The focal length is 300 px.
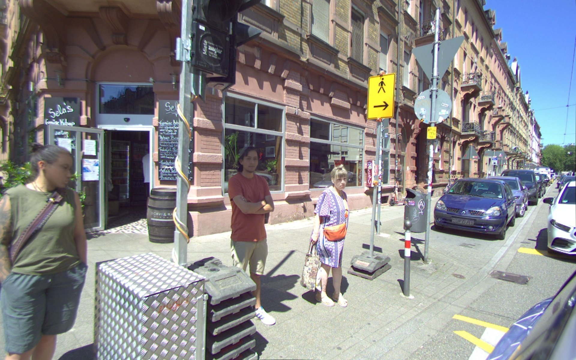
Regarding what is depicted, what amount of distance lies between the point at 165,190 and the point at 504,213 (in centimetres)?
770

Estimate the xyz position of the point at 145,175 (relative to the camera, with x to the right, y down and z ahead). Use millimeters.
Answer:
(-2934, -18, 6329)

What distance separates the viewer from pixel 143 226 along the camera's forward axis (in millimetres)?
5346

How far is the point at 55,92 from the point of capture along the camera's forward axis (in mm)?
6044

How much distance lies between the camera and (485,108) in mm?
27220

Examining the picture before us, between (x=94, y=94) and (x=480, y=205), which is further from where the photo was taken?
(x=480, y=205)

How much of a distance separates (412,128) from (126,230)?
1355 cm

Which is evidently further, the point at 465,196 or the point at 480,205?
the point at 465,196

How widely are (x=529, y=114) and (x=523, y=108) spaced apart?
9625mm

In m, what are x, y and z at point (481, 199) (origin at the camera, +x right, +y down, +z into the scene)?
(4.87, 0.55, 7.34)

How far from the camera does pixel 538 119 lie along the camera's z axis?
229 ft

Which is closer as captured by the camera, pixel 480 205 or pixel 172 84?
pixel 172 84

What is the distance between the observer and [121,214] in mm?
7768

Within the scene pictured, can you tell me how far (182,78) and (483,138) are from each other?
88.0 feet

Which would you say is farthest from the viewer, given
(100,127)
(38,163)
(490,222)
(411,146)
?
(411,146)

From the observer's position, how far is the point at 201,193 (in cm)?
625

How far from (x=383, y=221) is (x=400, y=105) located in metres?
5.15

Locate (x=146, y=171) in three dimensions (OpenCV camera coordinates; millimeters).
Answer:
(-2926, -102, 6318)

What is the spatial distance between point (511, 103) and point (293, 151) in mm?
42438

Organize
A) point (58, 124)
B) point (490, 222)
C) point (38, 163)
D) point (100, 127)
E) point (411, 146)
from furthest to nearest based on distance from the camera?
1. point (411, 146)
2. point (490, 222)
3. point (100, 127)
4. point (58, 124)
5. point (38, 163)

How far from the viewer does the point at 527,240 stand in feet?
23.4

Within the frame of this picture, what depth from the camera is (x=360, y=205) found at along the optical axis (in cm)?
1107

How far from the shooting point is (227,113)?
12.6 meters
